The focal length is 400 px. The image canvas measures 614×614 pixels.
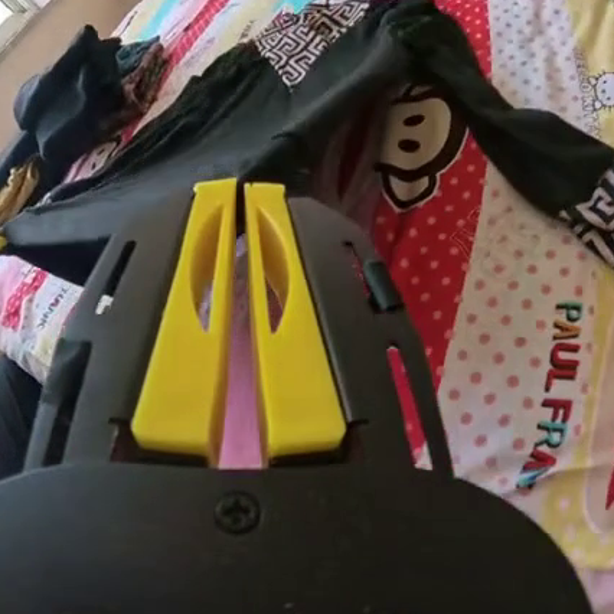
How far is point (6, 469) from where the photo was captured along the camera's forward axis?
1.658ft

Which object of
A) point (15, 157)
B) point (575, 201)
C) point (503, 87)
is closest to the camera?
point (575, 201)

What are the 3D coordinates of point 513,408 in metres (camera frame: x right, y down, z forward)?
(0.143, 0.075, 0.268)

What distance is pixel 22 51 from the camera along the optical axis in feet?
3.87

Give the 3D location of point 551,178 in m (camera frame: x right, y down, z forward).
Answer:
(0.209, -0.094, 0.299)

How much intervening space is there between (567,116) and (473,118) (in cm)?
9.9

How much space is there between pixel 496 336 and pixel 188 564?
29.5cm

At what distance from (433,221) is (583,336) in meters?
0.17

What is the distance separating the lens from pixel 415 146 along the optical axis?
0.40 meters

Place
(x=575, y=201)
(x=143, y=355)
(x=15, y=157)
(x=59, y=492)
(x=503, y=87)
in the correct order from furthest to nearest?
(x=15, y=157) → (x=503, y=87) → (x=575, y=201) → (x=143, y=355) → (x=59, y=492)

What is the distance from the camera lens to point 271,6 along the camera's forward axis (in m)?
0.68

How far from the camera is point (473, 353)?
0.30m

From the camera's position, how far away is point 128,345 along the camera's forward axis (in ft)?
0.24

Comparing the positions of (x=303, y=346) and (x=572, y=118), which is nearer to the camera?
(x=303, y=346)

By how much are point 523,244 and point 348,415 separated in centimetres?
30.9

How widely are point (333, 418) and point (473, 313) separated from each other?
0.895 feet

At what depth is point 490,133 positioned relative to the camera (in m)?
0.35

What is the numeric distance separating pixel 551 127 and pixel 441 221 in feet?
0.42

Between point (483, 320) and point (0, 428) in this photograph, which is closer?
point (483, 320)

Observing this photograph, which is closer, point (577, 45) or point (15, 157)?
point (577, 45)

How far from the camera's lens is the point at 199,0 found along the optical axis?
3.004 feet

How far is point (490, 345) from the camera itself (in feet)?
0.97

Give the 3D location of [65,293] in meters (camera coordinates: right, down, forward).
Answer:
(-0.375, -0.006, 0.562)
